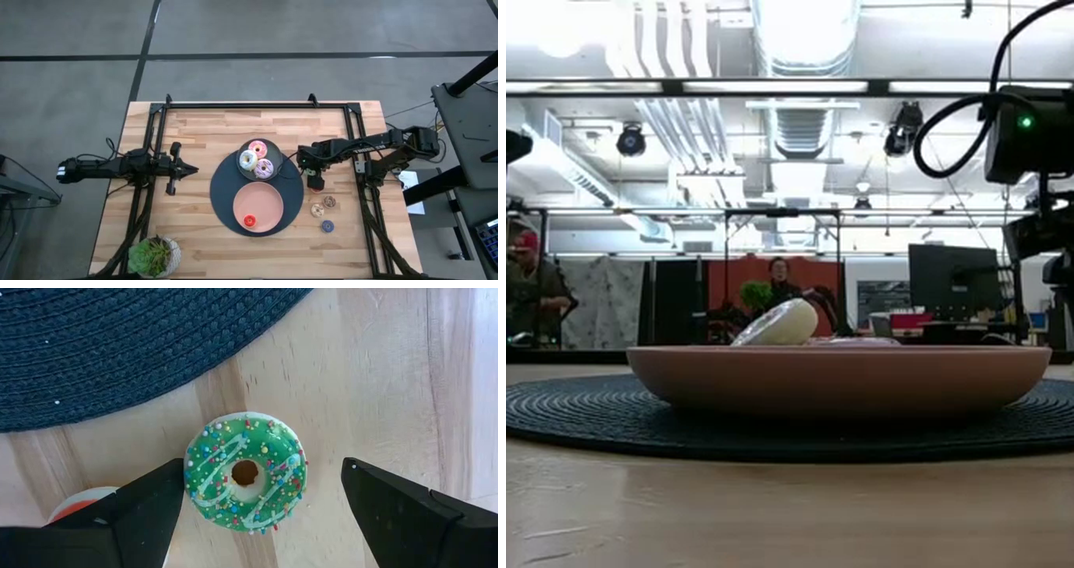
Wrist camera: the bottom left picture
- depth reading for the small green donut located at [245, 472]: 4.3 in
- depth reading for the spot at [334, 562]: 5.2 in
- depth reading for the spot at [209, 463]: 3.7 in
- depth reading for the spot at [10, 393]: 3.9 in
